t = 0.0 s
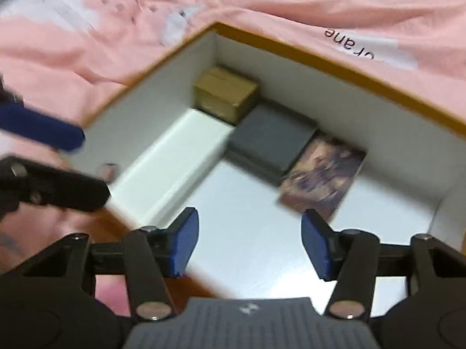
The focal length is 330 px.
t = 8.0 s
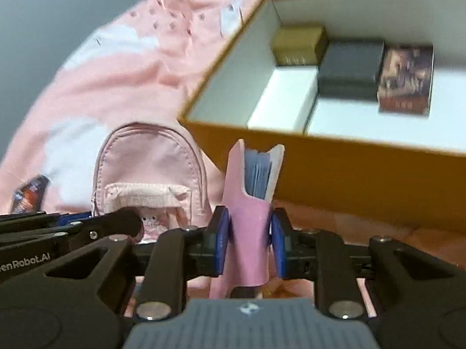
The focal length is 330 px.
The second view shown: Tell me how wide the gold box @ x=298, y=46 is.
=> 2.7 inches
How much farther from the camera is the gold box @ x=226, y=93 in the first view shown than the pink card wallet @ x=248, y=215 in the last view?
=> 8.2 inches
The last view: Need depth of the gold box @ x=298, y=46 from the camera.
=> 14.8 inches
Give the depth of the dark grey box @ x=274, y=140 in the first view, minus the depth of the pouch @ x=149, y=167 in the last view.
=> 5.0 inches
